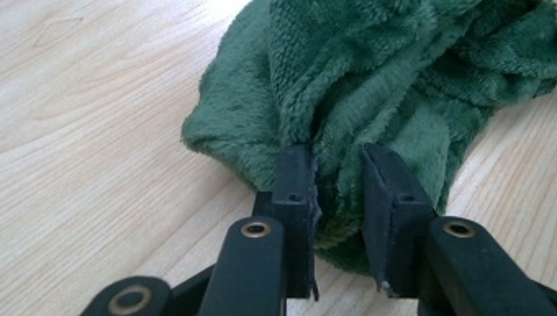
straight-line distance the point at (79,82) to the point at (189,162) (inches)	3.3
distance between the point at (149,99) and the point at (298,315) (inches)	5.0
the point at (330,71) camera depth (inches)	3.7
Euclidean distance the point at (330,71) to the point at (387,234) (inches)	1.8
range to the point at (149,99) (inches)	7.3
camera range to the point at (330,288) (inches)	5.1
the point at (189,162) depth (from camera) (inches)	6.4
